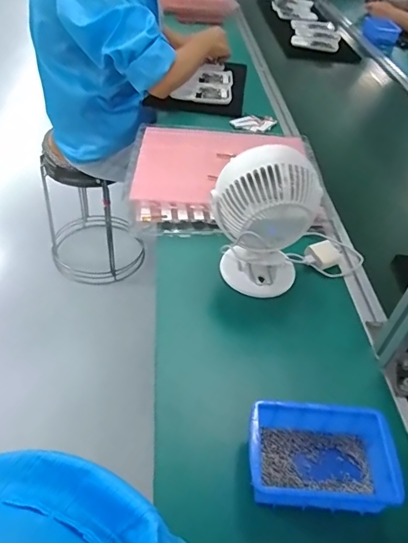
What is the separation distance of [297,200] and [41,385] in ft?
6.83

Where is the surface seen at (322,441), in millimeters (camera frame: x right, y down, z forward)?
(134, 192, 494)

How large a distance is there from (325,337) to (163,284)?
24.8 centimetres

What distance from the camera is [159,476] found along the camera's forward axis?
466 mm

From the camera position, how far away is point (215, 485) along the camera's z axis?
474 mm

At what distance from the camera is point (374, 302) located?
2.177 ft

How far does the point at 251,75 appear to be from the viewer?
49.62 inches

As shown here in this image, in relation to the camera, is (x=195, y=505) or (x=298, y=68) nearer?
(x=195, y=505)

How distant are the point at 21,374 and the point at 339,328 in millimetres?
2074

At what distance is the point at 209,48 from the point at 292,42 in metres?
0.54

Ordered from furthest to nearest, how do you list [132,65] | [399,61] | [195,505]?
[399,61]
[132,65]
[195,505]

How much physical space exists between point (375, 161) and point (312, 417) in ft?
7.04

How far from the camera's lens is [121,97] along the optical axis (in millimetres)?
1096

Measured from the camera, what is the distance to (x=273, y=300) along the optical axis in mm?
662

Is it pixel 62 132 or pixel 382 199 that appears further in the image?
pixel 382 199

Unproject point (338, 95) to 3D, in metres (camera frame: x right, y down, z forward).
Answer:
(0.624, -0.820, 2.036)

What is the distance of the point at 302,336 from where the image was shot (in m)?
0.63

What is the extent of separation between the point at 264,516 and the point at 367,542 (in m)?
0.10

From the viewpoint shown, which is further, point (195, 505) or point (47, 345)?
point (47, 345)

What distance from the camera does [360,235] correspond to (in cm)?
249.0

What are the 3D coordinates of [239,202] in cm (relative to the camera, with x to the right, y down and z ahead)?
(4.7, -9.4, 59.1)

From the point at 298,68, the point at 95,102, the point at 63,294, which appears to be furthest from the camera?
the point at 63,294

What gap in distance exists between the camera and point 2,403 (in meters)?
2.25
